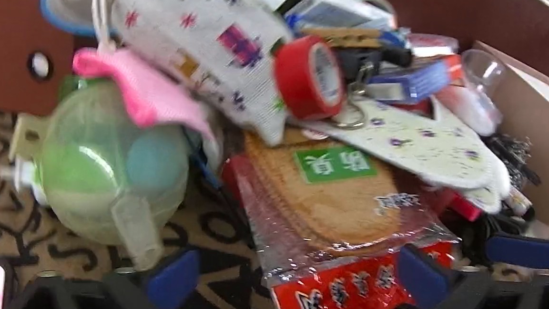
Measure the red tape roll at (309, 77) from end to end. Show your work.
Physical size ≈ 4.7 cm
Endpoints: (299, 37), (319, 119)
Size in pixels = √((319 − 299)² + (119 − 37)²) = 84 px
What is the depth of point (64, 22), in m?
0.169
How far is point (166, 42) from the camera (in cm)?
16.9
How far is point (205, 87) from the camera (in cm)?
18.3
